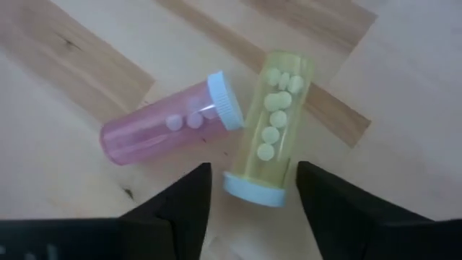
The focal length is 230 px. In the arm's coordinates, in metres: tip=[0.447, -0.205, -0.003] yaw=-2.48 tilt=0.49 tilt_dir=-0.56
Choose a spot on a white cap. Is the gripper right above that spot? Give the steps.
White cap: pixel (267, 196)
Going straight down, the gripper lands at: (254, 173)
Gap right in the picture: about 0.007 m
Gap up in the picture: about -0.007 m
Picture right, in the arm's axes = (cos(yaw), sin(yaw)) = (cos(-2.48), sin(-2.48)) = (-0.789, -0.614)
Picture up, in the arm's axes = (-sin(yaw), cos(yaw)) = (0.614, -0.789)
Move = gap right * picture right + gap up * picture up = 0.007 * (-0.789, -0.614) + (-0.007) * (0.614, -0.789) = (-0.010, 0.001) m
Target = tip + move = (0.447, -0.205) + (-0.010, 0.001) = (0.437, -0.204) m
Distance to move = sqrt((-0.010)^2 + 0.001^2) = 0.010 m
Lined up (within 0.02 m)? 0.010 < 0.02, so yes
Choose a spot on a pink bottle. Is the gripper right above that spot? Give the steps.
Pink bottle: pixel (127, 136)
Going straight down, the gripper lands at: (254, 173)
Gap right in the picture: about -0.058 m
Gap up in the picture: about 0.018 m
Picture right, in the arm's axes = (cos(yaw), sin(yaw)) = (cos(-2.48), sin(-2.48)) = (-0.789, -0.614)
Picture up, in the arm's axes = (-sin(yaw), cos(yaw)) = (0.614, -0.789)
Move = gap right * picture right + gap up * picture up = -0.058 * (-0.789, -0.614) + 0.018 * (0.614, -0.789) = (0.057, 0.021) m
Target = tip + move = (0.447, -0.205) + (0.057, 0.021) = (0.504, -0.184) m
Distance to move = sqrt(0.057^2 + 0.021^2) = 0.061 m
Lined up (within 0.02 m)? 0.061 >= 0.02, so no
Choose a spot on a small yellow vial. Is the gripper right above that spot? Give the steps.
Small yellow vial: pixel (294, 67)
Going straight down, the gripper lands at: (254, 173)
Gap right in the picture: about 0.019 m
Gap up in the picture: about 0.047 m
Picture right, in the arm's axes = (cos(yaw), sin(yaw)) = (cos(-2.48), sin(-2.48)) = (-0.789, -0.614)
Picture up, in the arm's axes = (-sin(yaw), cos(yaw)) = (0.614, -0.789)
Move = gap right * picture right + gap up * picture up = 0.019 * (-0.789, -0.614) + 0.047 * (0.614, -0.789) = (0.014, -0.049) m
Target = tip + move = (0.447, -0.205) + (0.014, -0.049) = (0.461, -0.254) m
Distance to move = sqrt(0.014^2 + (-0.049)^2) = 0.051 m
Lined up (within 0.02 m)? 0.051 >= 0.02, so no
